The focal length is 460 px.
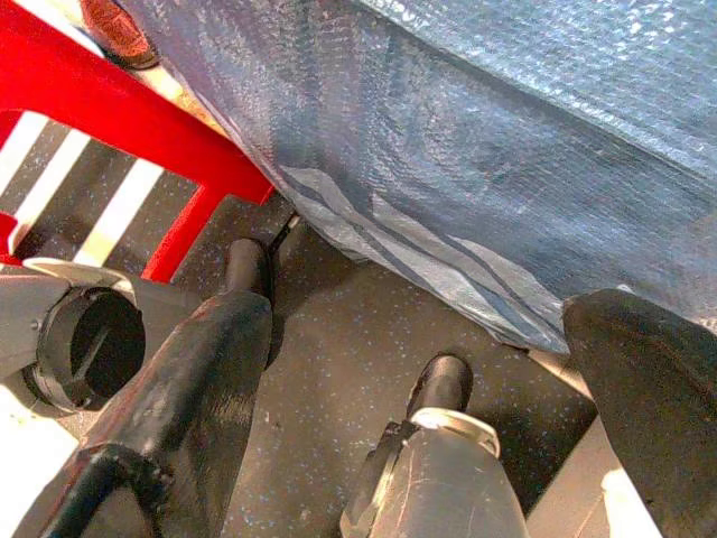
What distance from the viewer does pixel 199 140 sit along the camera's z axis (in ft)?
1.56

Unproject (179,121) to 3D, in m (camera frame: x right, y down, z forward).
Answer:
(-0.175, -0.139, 0.440)

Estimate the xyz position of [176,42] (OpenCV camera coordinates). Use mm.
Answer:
(-115, -140, 284)

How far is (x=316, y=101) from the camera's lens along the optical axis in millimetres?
222

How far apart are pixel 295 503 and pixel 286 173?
20.74 inches

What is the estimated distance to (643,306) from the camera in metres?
0.08

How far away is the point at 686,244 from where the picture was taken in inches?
5.80

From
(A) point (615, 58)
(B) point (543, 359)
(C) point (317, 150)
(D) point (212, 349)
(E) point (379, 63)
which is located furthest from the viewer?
(B) point (543, 359)

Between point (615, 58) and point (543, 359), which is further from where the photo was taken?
point (543, 359)

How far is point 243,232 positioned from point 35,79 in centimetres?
38.4

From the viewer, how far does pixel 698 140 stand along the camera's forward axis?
111mm

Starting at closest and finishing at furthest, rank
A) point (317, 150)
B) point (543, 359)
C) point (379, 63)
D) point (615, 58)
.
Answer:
point (615, 58)
point (379, 63)
point (317, 150)
point (543, 359)

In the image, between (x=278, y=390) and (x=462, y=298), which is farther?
(x=278, y=390)

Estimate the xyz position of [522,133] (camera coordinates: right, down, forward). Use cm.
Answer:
(5.2, -4.2, 14.6)

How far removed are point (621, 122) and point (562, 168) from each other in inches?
1.19

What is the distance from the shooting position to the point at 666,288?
0.576 ft

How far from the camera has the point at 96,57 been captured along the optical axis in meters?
0.35

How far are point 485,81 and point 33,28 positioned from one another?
0.32 metres

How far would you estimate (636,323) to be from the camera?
0.253 ft

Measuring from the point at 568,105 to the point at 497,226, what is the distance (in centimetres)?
8.4

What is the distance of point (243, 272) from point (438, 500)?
507 millimetres

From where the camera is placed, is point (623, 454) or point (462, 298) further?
point (462, 298)

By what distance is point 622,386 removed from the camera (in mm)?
83
